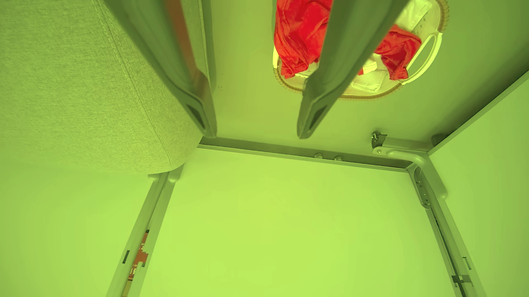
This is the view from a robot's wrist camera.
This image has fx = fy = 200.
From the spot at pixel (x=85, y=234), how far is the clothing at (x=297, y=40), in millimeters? 786
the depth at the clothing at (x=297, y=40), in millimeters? 391
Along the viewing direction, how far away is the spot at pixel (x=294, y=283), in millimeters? 585
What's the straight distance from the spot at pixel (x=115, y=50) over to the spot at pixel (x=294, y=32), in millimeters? 288
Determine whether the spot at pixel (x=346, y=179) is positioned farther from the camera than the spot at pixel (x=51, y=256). Yes
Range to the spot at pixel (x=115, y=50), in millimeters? 223
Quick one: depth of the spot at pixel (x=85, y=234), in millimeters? 577
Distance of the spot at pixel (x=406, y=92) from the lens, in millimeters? 652
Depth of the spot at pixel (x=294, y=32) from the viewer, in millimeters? 377
